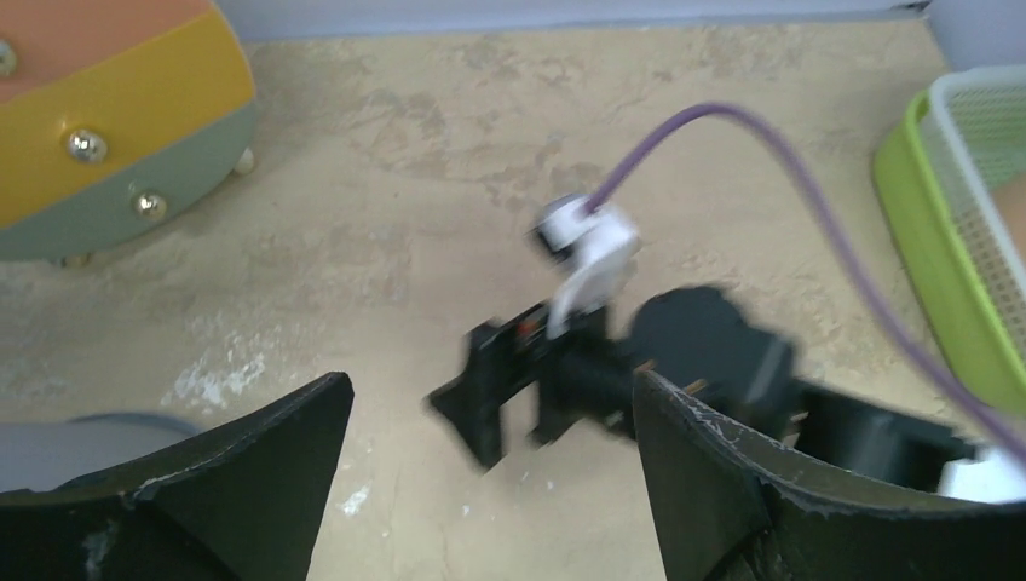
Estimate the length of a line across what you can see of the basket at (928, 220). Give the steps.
Real size ≈ 28.6 cm
Opposite edges: (936, 84), (956, 375)
Size in pixels = √((956 − 936)² + (375 − 84)²) = 292 px
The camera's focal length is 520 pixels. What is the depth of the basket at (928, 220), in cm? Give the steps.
Depth = focal length × real size / size in pixels = 520 × 28.6 / 292 = 50.9 cm
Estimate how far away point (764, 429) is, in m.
0.213
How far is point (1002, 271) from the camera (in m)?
0.448
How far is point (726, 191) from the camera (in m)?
0.552
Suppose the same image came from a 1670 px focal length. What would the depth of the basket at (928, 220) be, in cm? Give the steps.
Depth = focal length × real size / size in pixels = 1670 × 28.6 / 292 = 163.6 cm
